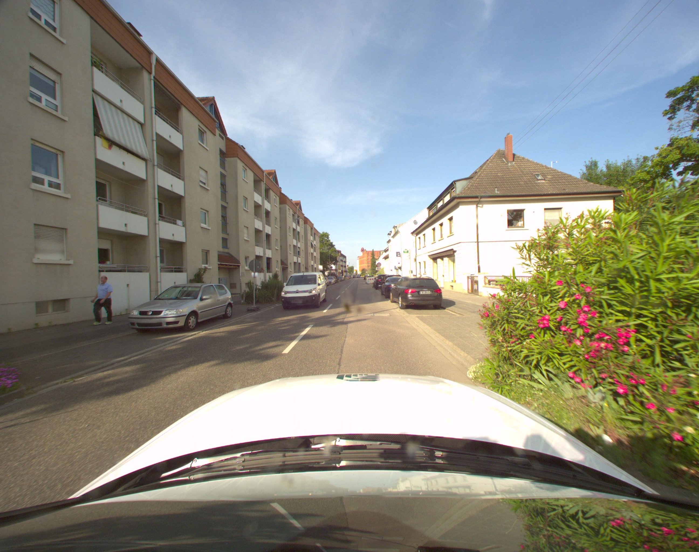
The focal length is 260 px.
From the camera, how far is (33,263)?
844cm

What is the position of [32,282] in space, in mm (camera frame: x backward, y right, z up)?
(-8418, -10357, -254)

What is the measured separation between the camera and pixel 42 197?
28.7 feet

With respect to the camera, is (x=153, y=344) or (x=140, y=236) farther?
(x=140, y=236)

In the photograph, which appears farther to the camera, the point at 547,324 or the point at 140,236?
the point at 140,236

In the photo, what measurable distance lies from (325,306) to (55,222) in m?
10.4

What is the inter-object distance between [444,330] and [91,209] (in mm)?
13868

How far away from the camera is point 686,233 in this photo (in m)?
2.76

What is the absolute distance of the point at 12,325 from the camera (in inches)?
312

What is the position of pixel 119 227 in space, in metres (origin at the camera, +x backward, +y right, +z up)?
(-11.55, -10.38, 2.04)

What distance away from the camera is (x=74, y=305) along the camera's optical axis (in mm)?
9679

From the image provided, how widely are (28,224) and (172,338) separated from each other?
257 inches

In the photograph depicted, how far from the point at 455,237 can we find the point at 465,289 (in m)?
4.26

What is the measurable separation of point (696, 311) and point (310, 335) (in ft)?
20.5

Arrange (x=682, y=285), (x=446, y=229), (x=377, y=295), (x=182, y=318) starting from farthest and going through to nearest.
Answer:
1. (x=446, y=229)
2. (x=377, y=295)
3. (x=182, y=318)
4. (x=682, y=285)

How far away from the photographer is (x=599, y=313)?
253cm

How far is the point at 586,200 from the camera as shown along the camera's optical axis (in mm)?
19082

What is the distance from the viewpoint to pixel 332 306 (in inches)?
504

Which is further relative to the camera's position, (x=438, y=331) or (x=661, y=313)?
(x=438, y=331)

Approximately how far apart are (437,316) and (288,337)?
523 centimetres

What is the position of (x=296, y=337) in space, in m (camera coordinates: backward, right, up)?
(-6.54, -1.46, -1.55)

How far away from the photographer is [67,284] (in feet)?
31.0

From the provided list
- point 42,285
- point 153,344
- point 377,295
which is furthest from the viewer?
point 377,295
